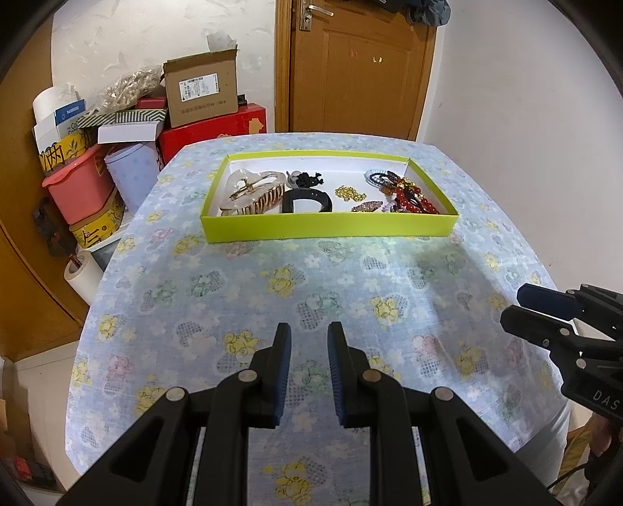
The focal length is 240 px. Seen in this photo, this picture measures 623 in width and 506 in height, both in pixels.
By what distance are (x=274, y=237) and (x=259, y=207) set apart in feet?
0.113

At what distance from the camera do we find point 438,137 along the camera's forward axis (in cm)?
118.8

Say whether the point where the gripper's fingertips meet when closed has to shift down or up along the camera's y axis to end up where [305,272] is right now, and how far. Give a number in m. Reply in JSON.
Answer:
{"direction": "up", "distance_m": 0.030}

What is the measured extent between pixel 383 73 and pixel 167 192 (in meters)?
1.187

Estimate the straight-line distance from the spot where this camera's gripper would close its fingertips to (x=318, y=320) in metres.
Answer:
0.050

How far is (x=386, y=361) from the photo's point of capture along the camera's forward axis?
15.8 cm

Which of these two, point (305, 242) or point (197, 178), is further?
point (197, 178)

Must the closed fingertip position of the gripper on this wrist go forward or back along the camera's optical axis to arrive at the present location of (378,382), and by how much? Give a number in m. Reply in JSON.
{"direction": "back", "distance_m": 0.057}

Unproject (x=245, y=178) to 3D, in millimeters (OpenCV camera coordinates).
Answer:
(-70, -98, 247)

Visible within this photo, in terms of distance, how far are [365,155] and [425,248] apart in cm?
17.4

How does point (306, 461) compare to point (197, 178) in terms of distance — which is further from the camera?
point (197, 178)

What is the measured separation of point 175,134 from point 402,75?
45.02 inches

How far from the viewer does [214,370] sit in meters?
0.148

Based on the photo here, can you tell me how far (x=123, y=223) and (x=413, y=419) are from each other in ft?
3.079

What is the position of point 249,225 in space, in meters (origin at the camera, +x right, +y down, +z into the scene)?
(-0.055, -0.039, 0.217)

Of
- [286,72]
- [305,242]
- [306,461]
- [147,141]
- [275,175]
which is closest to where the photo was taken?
[306,461]

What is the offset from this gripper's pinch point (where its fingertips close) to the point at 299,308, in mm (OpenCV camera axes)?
(-7, -2, 56)

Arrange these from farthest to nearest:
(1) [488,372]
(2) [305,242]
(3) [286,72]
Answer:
(3) [286,72], (2) [305,242], (1) [488,372]

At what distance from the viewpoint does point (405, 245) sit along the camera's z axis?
23.9cm

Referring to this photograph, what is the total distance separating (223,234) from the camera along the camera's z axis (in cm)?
22.2

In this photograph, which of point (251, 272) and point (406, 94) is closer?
point (251, 272)

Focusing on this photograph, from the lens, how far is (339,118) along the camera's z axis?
3.260ft

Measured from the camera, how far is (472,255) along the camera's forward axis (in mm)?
235

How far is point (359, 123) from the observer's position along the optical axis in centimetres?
105.8

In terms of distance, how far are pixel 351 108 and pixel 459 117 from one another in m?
0.667

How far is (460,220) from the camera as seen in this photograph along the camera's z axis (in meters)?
0.280

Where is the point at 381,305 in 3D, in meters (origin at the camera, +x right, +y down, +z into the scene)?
(0.060, 0.031, 0.189)
